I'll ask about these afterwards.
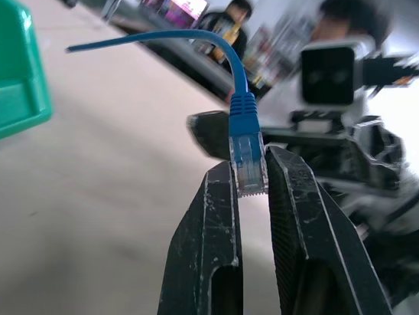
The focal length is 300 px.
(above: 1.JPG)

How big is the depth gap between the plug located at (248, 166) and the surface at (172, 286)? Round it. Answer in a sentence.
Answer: The distance from the camera to the plug located at (248, 166) minus the distance to the surface at (172, 286) comes out to 4 centimetres.
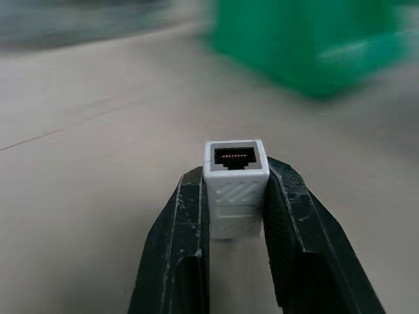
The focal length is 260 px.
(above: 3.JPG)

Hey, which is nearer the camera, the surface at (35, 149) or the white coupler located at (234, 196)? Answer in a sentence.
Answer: Of the surface at (35, 149) and the white coupler located at (234, 196), the lower depth value goes to the white coupler located at (234, 196).
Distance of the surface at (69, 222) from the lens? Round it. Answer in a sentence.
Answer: Measured from the camera, the surface at (69, 222) is 11 centimetres away.
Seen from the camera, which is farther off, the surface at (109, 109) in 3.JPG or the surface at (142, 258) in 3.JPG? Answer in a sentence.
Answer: When the surface at (109, 109) in 3.JPG and the surface at (142, 258) in 3.JPG are compared by camera distance, the farther is the surface at (109, 109) in 3.JPG.
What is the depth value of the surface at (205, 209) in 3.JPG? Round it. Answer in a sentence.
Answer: In camera coordinates, the surface at (205, 209) in 3.JPG has a depth of 7 centimetres.
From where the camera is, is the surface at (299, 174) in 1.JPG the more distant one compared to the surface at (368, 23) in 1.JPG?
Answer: Nope
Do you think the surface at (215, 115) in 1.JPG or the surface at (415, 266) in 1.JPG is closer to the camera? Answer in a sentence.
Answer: Looking at the surface at (215, 115) in 1.JPG and the surface at (415, 266) in 1.JPG, what sits nearer the lens is the surface at (215, 115) in 1.JPG.
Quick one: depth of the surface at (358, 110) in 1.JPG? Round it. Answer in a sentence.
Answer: From where the picture was taken, the surface at (358, 110) in 1.JPG is about 18 centimetres away.
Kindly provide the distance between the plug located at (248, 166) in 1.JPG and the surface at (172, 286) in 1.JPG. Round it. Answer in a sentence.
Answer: In the real scene, the plug located at (248, 166) in 1.JPG and the surface at (172, 286) in 1.JPG are separated by 5 centimetres, point to point.
